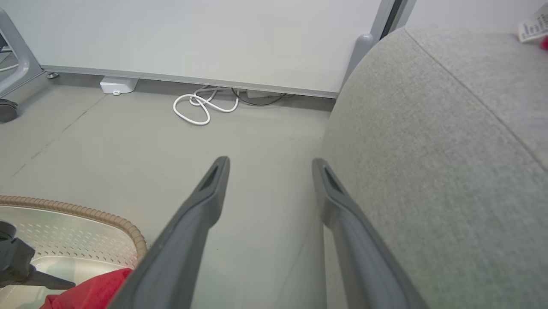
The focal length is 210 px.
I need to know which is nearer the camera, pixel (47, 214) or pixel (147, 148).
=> Pixel (47, 214)
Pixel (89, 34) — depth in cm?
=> ~53.5cm
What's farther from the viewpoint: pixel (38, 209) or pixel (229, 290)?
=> Pixel (229, 290)
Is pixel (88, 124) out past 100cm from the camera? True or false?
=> False
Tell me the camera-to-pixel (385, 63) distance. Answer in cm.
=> ~21.1cm
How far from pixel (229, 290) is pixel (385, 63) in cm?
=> ~38.3cm
